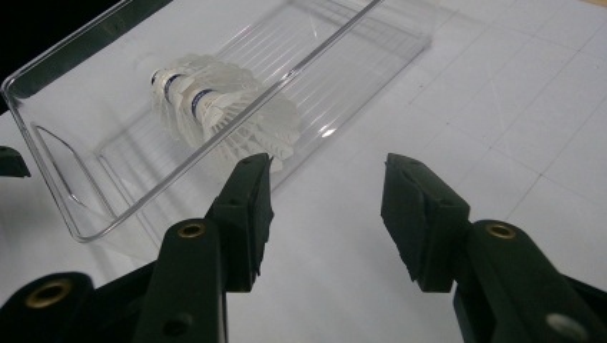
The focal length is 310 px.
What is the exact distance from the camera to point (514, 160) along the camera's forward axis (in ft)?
0.607

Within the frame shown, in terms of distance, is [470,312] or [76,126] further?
[76,126]

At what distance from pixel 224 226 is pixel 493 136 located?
188mm

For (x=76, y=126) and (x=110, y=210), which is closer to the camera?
(x=110, y=210)

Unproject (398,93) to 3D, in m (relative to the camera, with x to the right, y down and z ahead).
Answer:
(0.070, -0.057, 0.227)

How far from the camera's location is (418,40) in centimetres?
24.7

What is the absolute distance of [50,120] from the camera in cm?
29.3

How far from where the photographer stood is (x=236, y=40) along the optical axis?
294mm

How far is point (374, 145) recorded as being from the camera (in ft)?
0.689

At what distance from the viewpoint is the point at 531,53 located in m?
0.220

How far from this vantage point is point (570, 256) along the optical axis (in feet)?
0.510

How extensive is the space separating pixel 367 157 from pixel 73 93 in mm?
297

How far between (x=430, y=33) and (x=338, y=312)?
220 millimetres

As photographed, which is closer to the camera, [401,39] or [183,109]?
[183,109]

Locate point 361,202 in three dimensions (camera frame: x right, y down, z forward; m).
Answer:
(0.036, 0.019, 0.192)

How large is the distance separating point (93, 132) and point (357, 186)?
23.7 centimetres

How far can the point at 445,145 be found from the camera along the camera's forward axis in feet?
0.654

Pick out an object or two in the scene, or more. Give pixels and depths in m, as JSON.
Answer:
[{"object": "shuttlecocks", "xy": [215, 113], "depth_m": 0.177}]
